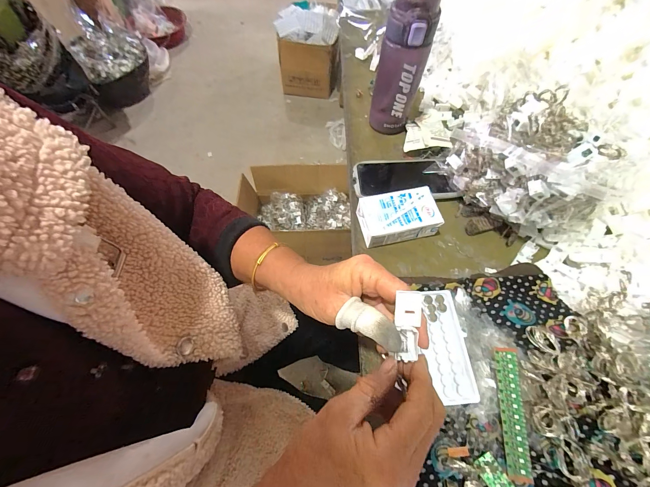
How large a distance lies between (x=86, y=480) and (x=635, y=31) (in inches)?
30.97

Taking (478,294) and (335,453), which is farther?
(478,294)

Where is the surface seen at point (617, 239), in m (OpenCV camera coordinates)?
(0.427, -0.006, 0.402)

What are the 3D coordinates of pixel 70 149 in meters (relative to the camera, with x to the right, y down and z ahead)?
(-0.153, -0.057, 0.166)

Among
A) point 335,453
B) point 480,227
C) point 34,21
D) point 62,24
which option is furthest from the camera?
point 62,24

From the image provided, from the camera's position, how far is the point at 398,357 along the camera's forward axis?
0.714 feet

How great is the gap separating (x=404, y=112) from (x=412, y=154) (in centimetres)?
7.6

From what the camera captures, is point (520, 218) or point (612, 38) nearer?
point (520, 218)

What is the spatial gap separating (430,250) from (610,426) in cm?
25.2

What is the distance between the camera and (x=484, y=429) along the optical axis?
1.009ft

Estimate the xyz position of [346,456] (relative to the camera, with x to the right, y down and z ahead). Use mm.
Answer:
(14, 135, 174)

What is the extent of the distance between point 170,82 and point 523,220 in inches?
78.84

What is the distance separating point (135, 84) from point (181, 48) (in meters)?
0.572

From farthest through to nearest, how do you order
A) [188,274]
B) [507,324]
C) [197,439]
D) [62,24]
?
[62,24] > [507,324] > [188,274] > [197,439]

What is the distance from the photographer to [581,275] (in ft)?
1.244

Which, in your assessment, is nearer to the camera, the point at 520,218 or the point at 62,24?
the point at 520,218

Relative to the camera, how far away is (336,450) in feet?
0.593

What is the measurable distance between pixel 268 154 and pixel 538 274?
127.6 cm

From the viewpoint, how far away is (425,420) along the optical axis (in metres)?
0.182

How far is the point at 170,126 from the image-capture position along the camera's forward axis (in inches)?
60.86

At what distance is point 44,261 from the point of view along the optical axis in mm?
146

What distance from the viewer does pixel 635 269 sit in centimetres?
37.0

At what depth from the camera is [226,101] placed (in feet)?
5.337
